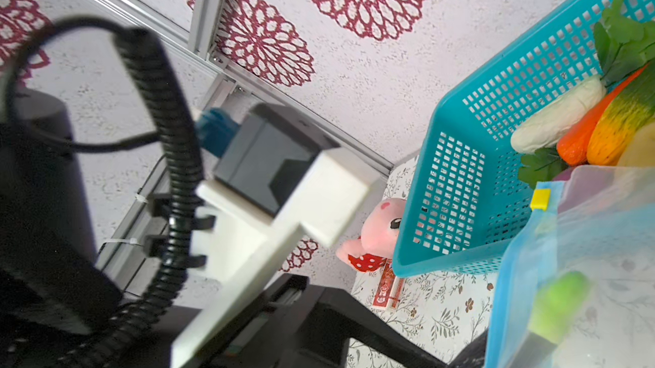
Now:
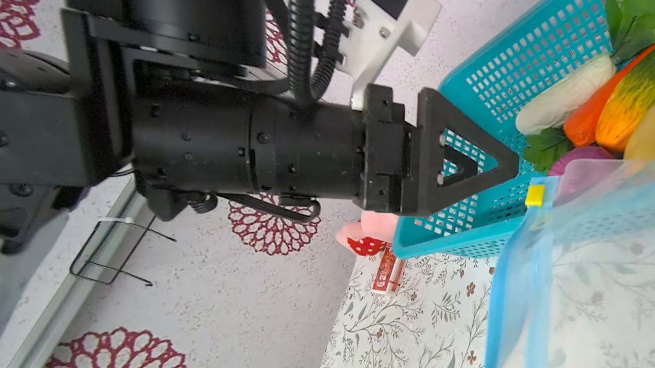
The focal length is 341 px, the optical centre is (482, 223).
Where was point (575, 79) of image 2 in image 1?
[567, 100]
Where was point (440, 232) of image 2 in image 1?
[439, 250]
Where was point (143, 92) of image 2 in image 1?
moved
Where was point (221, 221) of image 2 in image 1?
hidden
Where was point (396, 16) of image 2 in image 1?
moved
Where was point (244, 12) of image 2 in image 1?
moved
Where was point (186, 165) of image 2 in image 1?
moved
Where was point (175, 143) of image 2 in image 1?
moved
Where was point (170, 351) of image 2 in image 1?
out of view
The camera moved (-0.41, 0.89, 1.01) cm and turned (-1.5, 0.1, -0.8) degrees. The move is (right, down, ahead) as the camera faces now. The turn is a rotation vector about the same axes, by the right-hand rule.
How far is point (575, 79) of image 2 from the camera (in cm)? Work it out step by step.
Same point in image 1: (567, 100)
Lens distortion: small, but non-square pixels can throw off triangulation
Depth by eye ≈ 37.0 cm
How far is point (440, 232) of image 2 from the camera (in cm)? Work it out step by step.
Same point in image 1: (439, 250)
Lens distortion: small
Corrected for the turn = (439, 250) rotated by (1.5, -0.1, 0.8) degrees = (438, 240)
Disparity in y = 240 − 232 = 8 px, too small to triangulate
Depth by eye ≈ 43.4 cm
